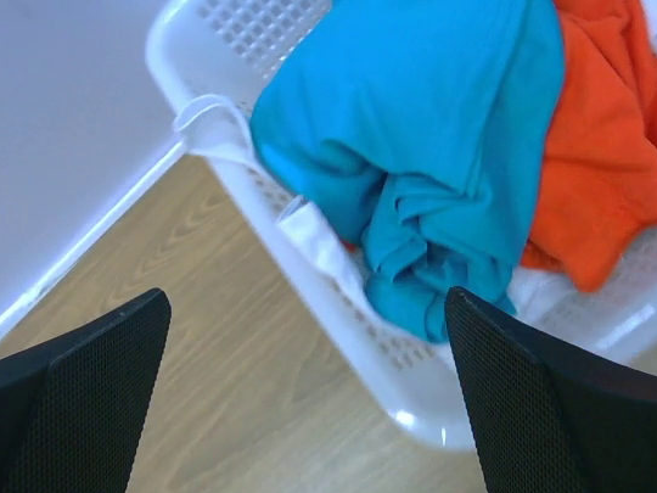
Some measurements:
In camera coordinates, the surface at (x=129, y=459) has a depth of 11.9 centimetres.
Between the surface at (x=324, y=373) and the surface at (x=589, y=186), the lens is nearest to the surface at (x=589, y=186).
Relative to the camera, the surface at (x=537, y=436) sits at a depth of 8.7 centimetres.
Looking through the camera, the surface at (x=597, y=381) is about 7.6 centimetres away.
Out of the surface at (x=430, y=241) and the surface at (x=246, y=407), closest to the camera is the surface at (x=430, y=241).
The distance from the surface at (x=129, y=459) to the surface at (x=430, y=241) is 18.0 centimetres.
